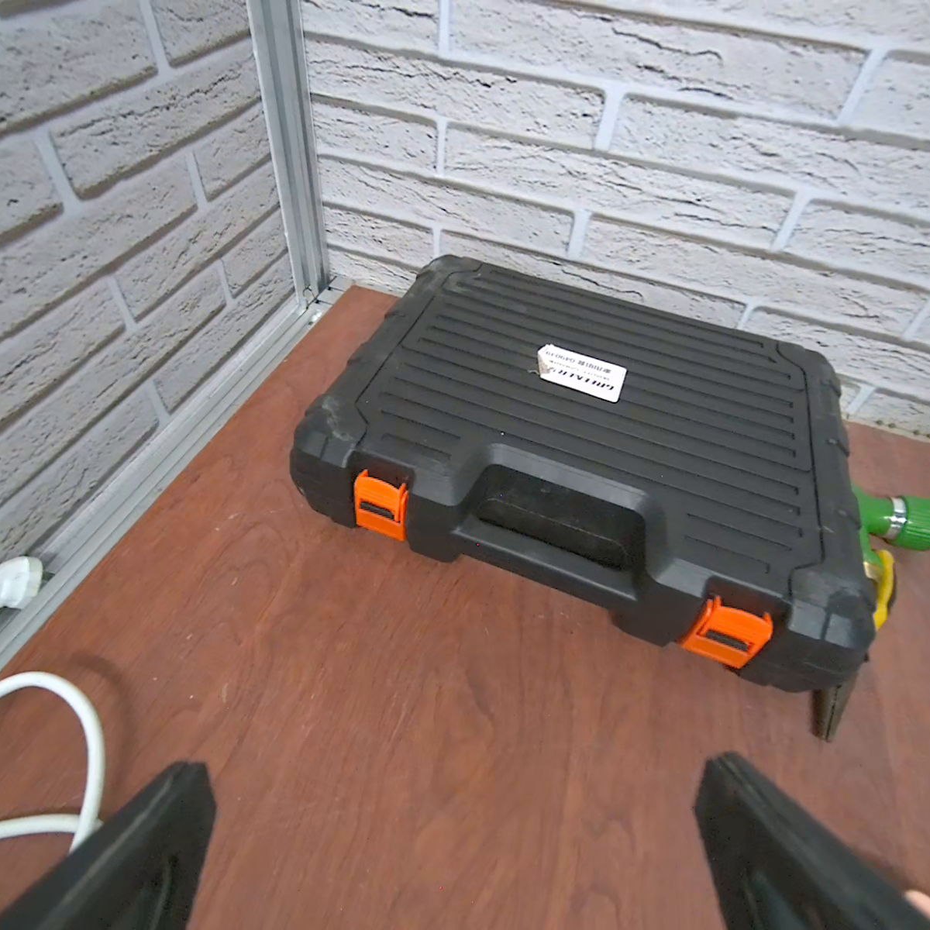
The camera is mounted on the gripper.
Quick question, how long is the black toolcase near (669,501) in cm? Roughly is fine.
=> About 35 cm.
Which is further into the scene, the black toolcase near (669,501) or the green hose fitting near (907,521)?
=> The green hose fitting.
